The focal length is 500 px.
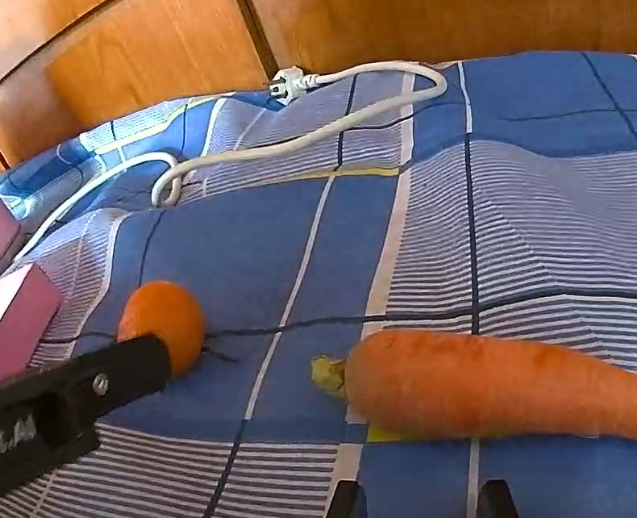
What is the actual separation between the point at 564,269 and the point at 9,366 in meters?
0.275

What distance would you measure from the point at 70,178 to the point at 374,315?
452 millimetres

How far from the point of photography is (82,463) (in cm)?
17.5

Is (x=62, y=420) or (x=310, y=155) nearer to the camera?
(x=62, y=420)

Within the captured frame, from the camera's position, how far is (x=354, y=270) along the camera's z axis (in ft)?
0.675

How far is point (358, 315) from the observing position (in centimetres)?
18.4

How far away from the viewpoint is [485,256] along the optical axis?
0.185m

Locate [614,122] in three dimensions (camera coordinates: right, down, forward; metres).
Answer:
(0.157, -0.084, 0.234)

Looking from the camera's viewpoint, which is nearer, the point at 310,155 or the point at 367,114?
the point at 367,114

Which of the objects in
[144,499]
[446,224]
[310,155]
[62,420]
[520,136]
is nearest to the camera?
[62,420]

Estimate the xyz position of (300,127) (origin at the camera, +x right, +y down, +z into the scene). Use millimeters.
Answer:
(-15, -89, 327)

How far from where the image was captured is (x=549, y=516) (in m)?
0.100

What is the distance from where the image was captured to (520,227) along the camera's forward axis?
0.627 ft

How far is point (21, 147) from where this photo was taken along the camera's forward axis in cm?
52.0

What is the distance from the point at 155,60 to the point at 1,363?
31.2cm

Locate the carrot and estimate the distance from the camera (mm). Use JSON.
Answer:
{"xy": [511, 385], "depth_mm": 111}

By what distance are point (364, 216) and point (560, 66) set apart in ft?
0.637

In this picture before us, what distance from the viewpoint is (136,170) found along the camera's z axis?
41.8 centimetres

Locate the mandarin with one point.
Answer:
(164, 325)
